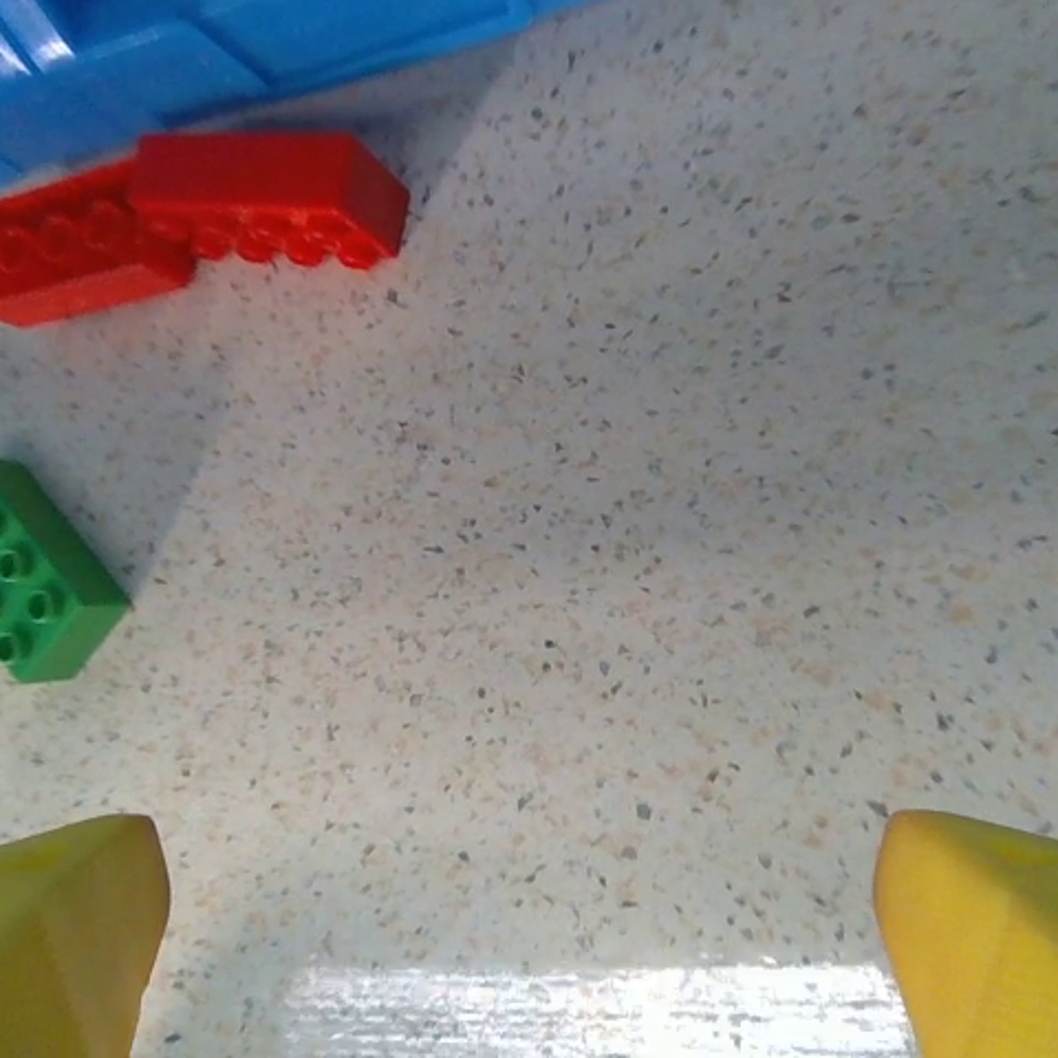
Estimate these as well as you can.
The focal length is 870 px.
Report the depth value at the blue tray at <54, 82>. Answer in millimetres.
202 mm
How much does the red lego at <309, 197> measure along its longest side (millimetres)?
70 mm
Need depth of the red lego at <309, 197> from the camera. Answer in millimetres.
202 mm
